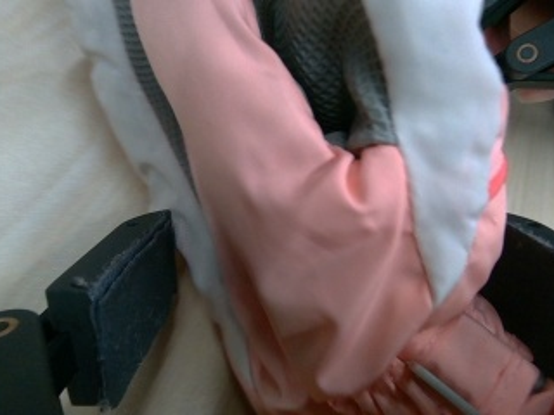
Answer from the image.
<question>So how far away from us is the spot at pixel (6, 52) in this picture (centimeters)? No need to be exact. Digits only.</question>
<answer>11</answer>
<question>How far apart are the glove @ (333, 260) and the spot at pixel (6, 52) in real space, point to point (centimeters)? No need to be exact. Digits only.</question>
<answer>11</answer>
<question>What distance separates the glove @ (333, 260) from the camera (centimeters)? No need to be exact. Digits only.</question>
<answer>6</answer>
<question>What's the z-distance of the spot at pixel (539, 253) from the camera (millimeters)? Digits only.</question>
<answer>72</answer>
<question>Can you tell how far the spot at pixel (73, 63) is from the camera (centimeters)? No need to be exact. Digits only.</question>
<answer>12</answer>
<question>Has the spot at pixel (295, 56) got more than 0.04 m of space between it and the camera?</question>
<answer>Yep.</answer>
